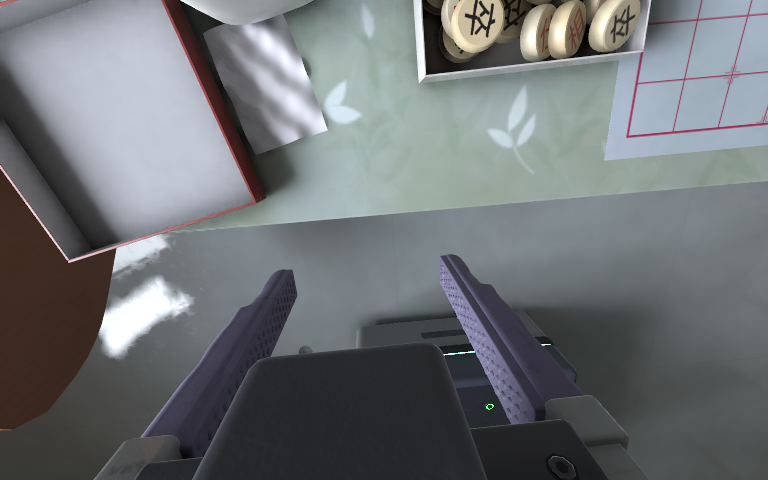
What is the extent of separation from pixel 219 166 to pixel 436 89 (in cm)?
22.4

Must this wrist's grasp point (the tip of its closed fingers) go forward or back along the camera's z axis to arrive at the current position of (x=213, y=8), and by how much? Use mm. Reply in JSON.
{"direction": "forward", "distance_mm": 36}

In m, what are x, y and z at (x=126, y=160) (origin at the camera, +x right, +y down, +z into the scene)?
(-0.249, -0.077, 0.287)

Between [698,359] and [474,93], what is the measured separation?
128.9 centimetres

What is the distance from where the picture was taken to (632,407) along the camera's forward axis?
3.390 feet

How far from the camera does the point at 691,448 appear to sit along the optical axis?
1.12 m

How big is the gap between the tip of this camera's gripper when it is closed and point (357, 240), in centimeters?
61.8

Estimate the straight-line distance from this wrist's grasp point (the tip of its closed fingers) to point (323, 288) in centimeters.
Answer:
68.3

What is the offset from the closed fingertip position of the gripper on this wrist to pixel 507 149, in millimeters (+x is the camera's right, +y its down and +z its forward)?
(136, -113, 138)

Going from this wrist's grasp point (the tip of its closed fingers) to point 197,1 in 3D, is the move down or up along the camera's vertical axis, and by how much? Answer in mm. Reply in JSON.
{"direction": "up", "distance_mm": 172}

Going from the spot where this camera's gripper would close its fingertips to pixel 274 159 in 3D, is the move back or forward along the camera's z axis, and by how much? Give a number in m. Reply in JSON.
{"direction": "forward", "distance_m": 0.129}

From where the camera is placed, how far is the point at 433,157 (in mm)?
303

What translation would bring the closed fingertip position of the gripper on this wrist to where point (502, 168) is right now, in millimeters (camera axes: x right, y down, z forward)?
(133, -95, 144)

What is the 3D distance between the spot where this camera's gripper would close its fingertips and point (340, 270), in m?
0.65

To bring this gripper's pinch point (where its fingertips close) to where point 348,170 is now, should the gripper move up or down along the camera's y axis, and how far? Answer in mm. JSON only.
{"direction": "up", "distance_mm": 91}

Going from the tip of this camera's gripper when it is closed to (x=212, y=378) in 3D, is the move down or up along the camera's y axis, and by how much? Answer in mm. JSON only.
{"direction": "down", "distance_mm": 21}

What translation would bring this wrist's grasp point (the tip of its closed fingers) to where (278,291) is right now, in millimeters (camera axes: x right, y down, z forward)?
(-40, 4, -28)

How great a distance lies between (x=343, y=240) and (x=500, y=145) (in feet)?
1.76

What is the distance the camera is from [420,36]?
9.76 inches

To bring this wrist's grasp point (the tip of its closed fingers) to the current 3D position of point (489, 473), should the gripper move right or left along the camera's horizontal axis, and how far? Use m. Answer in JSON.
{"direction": "right", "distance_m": 0.026}
